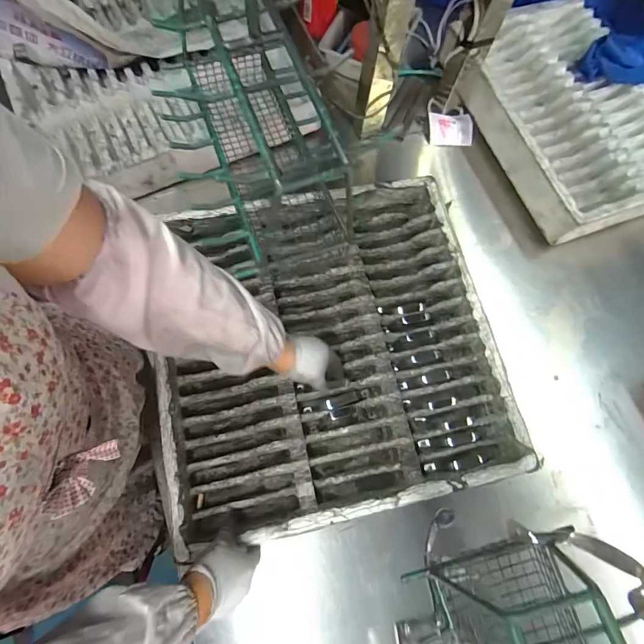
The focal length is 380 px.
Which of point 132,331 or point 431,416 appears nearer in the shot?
point 132,331

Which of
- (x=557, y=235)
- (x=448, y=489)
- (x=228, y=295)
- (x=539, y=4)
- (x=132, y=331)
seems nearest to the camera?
(x=132, y=331)

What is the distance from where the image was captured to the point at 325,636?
1.877 ft

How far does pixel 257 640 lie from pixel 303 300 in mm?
521

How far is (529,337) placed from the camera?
73.5 cm

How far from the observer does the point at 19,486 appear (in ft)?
0.72

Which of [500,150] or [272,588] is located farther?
[500,150]

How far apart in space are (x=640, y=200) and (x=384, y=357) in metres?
0.57

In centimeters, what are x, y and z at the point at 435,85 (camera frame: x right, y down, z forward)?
(26.0, -54.4, 87.9)

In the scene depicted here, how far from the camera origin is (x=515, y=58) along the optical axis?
833 millimetres

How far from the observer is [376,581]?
0.58 m

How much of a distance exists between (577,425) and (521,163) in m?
0.51

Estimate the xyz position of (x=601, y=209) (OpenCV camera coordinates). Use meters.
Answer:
(0.516, -0.208, 0.707)

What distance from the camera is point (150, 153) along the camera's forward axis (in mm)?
696

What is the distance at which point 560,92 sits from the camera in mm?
797

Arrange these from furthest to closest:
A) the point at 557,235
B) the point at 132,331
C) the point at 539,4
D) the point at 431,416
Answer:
the point at 539,4 → the point at 557,235 → the point at 431,416 → the point at 132,331

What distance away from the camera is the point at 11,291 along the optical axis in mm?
228

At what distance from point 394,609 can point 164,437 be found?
0.43 metres

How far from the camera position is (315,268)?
68.6 centimetres

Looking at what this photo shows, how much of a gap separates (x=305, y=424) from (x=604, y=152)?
788 mm

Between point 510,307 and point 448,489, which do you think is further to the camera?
point 510,307

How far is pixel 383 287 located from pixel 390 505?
358mm

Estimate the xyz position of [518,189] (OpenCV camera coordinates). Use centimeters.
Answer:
(39.7, -26.7, 77.5)
